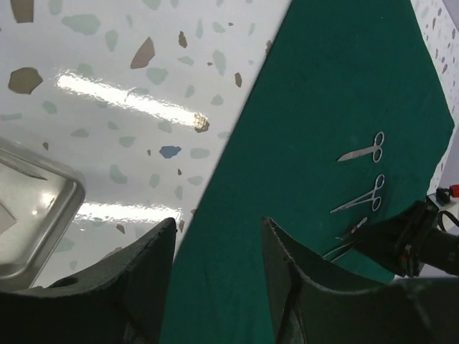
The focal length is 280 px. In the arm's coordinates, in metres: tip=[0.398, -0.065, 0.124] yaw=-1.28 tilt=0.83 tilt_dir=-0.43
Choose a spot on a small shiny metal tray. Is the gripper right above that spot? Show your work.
Small shiny metal tray: pixel (41, 193)
Going straight down, the gripper lands at: (145, 176)
Error right in the picture ≈ -0.074 m
Error up in the picture ≈ -0.002 m
Picture right, in the arm's axes = (cos(yaw), sin(yaw)) = (cos(-1.28), sin(-1.28)) = (0.287, -0.958)
Picture up, in the arm's axes = (-sin(yaw), cos(yaw)) = (0.958, 0.287)
Move = error right × picture right + error up × picture up = -0.074 × (0.287, -0.958) + (-0.002) × (0.958, 0.287) = (-0.023, 0.070) m
New position = tip + move = (0.398, -0.065) + (-0.023, 0.070) = (0.375, 0.005) m
Distance to move = √((-0.023)² + 0.070²) = 0.074 m
Lined up (within 0.02 m)? 0.074 ≥ 0.02, so no
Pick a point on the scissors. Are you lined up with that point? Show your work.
Scissors: pixel (376, 150)
Going straight down, the gripper lands at: (145, 176)
Error right in the picture ≈ 0.391 m
Error up in the picture ≈ -0.015 m (as if seen from straight overhead; perspective puts the point's pixel above the landing spot)
Picture right, in the arm's axes = (cos(yaw), sin(yaw)) = (cos(-1.28), sin(-1.28)) = (0.287, -0.958)
Picture up, in the arm's axes = (-sin(yaw), cos(yaw)) = (0.958, 0.287)
Move = error right × picture right + error up × picture up = 0.391 × (0.287, -0.958) + (-0.015) × (0.958, 0.287) = (0.098, -0.379) m
New position = tip + move = (0.398, -0.065) + (0.098, -0.379) = (0.496, -0.444) m
Distance to move = √(0.098² + (-0.379)²) = 0.391 m
Lined up (within 0.02 m)? 0.391 ≥ 0.02, so no
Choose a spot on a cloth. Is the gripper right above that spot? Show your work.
Cloth: pixel (348, 74)
Going straight down, the gripper lands at: (145, 176)
Error right in the picture ≈ 0.280 m
Error up in the picture ≈ 0.099 m
Picture right, in the arm's axes = (cos(yaw), sin(yaw)) = (cos(-1.28), sin(-1.28)) = (0.287, -0.958)
Picture up, in the arm's axes = (-sin(yaw), cos(yaw)) = (0.958, 0.287)
Move = error right × picture right + error up × picture up = 0.280 × (0.287, -0.958) + 0.099 × (0.958, 0.287) = (0.175, -0.240) m
New position = tip + move = (0.398, -0.065) + (0.175, -0.240) = (0.573, -0.305) m
Distance to move = √(0.175² + (-0.240)²) = 0.297 m
Lined up (within 0.02 m)? 0.297 ≥ 0.02, so no
